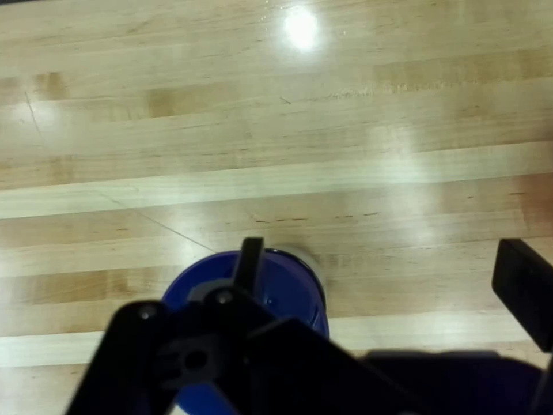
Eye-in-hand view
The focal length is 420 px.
measured depth of the surface at (24,21) (meters):
0.414
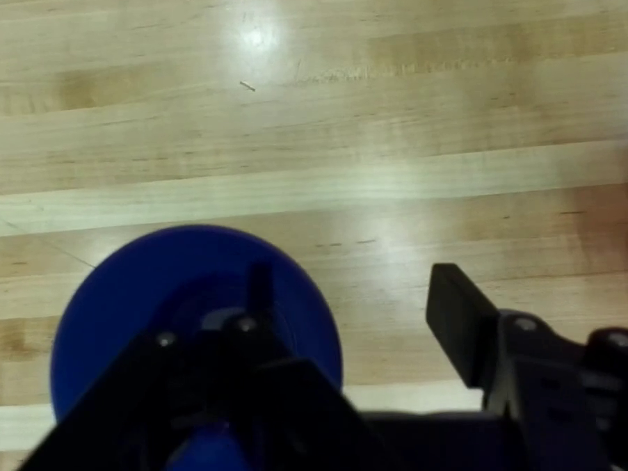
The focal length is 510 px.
measured depth of the surface at (139,268) (meters):
0.162
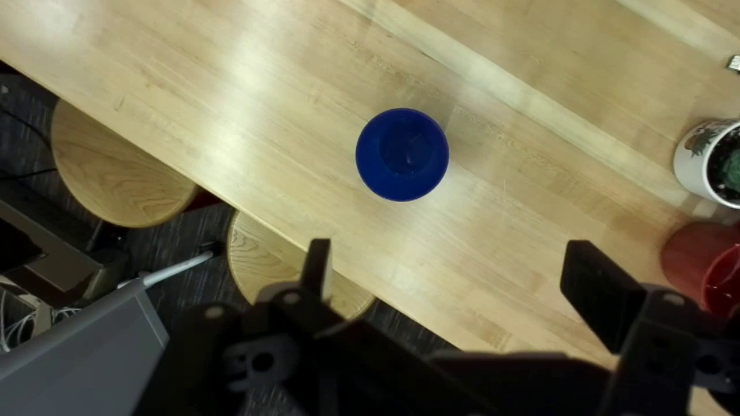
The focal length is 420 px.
measured depth of the surface at (417,212) (meters):
0.478
